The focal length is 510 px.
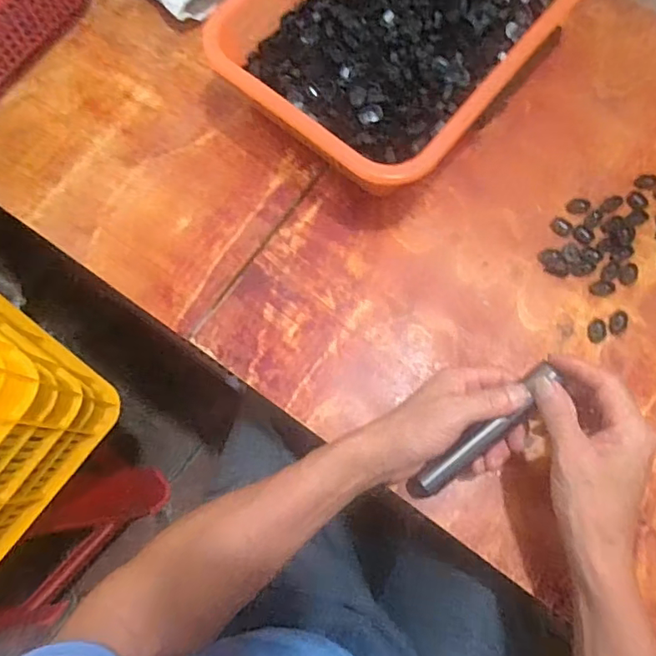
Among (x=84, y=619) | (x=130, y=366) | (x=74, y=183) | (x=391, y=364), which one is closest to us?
(x=84, y=619)

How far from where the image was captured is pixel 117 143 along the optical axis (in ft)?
1.71

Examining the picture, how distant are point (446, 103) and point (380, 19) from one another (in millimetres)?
116

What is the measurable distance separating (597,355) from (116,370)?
89.6 cm

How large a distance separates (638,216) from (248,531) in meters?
0.46

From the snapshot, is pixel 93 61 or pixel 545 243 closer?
pixel 545 243

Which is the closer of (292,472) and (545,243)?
(292,472)

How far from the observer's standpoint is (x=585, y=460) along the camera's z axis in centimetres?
34.0

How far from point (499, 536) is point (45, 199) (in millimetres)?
526

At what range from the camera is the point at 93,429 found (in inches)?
25.20

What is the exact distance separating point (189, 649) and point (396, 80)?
510 millimetres

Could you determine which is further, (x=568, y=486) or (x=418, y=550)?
(x=418, y=550)

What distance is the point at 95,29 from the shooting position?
1.847 feet

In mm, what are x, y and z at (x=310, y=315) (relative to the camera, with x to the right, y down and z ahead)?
(-16, -11, 475)

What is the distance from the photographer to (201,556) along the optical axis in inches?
13.85

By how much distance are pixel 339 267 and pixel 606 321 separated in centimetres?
25.4

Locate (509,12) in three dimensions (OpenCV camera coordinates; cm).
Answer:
(17.5, -30.5, 49.1)

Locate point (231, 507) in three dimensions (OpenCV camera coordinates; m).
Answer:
(-0.072, 0.133, 0.377)

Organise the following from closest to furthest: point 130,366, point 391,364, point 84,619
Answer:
point 84,619
point 391,364
point 130,366

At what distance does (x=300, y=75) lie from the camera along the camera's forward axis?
0.49 metres

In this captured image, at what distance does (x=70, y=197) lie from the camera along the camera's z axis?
505 millimetres

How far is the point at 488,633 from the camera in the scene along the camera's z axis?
1.598 feet

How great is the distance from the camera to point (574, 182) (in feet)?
1.67
